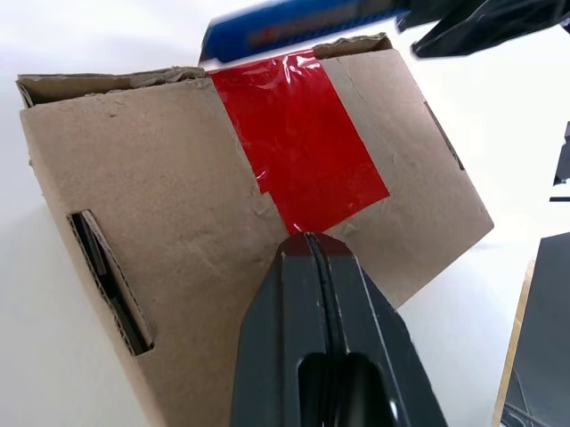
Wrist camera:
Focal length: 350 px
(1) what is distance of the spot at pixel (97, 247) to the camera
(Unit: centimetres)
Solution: Looks like 8.2 cm.
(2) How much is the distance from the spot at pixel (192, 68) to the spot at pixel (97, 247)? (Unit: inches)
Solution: 2.3 in or so.
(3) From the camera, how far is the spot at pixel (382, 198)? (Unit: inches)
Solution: The spot at pixel (382, 198) sits about 4.9 in away.
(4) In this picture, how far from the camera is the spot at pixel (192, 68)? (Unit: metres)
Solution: The camera is 0.104 m from the spot at pixel (192, 68).
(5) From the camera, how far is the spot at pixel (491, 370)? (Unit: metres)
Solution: It's 0.201 m away.
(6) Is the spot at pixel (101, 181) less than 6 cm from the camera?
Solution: No
